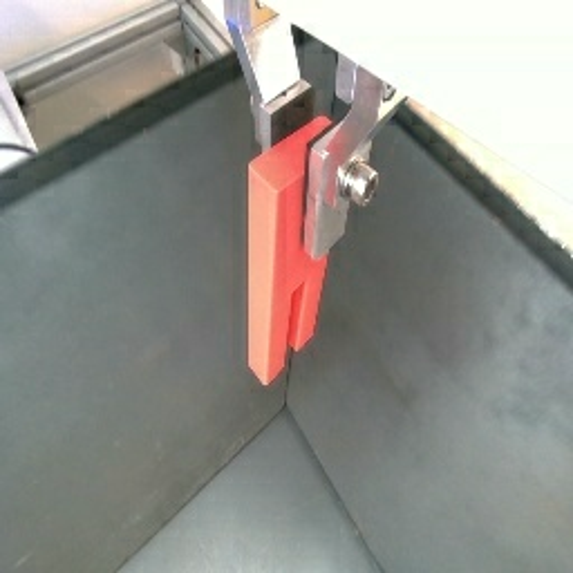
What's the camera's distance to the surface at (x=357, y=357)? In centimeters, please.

The depth is 28.7 centimeters.

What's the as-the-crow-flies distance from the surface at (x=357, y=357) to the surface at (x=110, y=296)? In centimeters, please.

~19.0 centimeters

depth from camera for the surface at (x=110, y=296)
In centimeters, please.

Around 24.4 centimeters.

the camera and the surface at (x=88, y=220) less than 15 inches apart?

Yes

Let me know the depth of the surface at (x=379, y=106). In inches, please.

That's 4.0 inches.

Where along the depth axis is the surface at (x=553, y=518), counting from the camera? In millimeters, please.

That's 215 millimeters.

